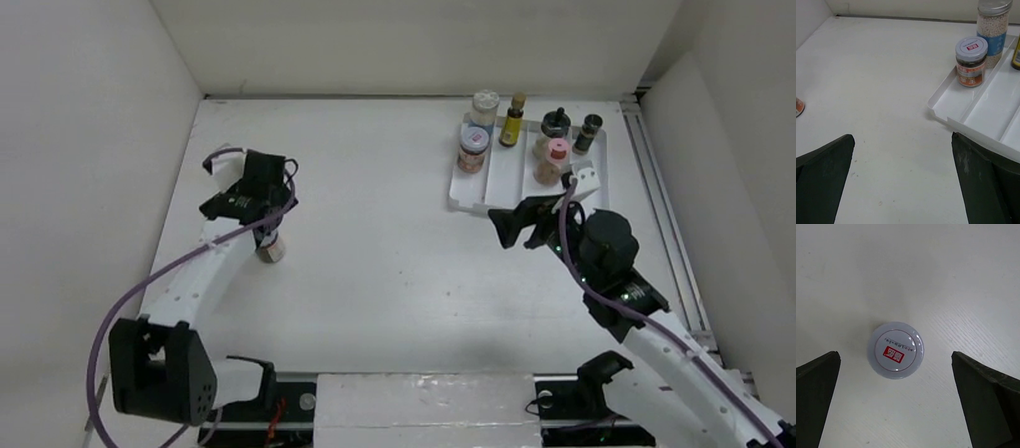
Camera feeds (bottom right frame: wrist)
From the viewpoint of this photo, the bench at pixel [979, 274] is 11.9 inches away.
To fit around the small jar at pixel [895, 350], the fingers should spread 2.3 inches.
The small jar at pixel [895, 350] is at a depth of 7.9 inches.
